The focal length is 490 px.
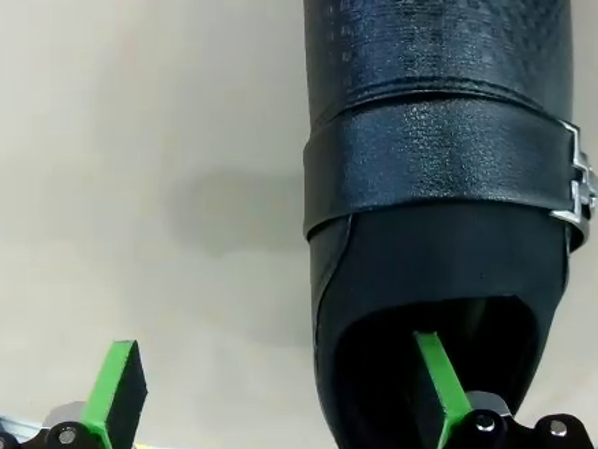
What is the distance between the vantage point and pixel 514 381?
11.7 centimetres

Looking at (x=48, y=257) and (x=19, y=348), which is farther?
(x=19, y=348)

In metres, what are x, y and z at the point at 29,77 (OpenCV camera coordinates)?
(-0.108, -0.059, 0.172)

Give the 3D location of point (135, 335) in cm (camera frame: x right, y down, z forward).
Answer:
(-8.3, 5.7, 24.0)

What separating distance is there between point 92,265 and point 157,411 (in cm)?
10.8

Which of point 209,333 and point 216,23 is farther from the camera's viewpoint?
point 209,333

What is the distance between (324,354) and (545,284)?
5.4 centimetres

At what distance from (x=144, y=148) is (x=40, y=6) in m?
0.07

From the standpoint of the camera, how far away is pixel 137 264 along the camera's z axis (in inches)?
8.52

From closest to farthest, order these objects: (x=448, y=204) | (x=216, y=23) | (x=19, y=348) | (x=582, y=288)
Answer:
(x=448, y=204) < (x=216, y=23) < (x=582, y=288) < (x=19, y=348)

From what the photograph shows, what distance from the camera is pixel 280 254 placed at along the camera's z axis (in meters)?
0.21

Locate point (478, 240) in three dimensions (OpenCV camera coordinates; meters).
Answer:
(0.035, 0.003, 0.092)

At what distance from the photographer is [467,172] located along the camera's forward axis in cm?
9.2

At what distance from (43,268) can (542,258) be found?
0.22 metres

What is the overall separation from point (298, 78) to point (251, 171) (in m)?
0.04

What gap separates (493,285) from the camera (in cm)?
9.3

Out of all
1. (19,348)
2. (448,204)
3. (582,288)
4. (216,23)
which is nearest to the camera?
(448,204)

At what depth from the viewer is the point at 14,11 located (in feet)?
0.52

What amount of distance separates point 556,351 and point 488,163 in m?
0.19

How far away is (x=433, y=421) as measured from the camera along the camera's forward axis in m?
0.11

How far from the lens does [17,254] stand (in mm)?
219

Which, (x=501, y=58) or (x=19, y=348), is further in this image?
(x=19, y=348)

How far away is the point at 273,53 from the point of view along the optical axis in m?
0.17
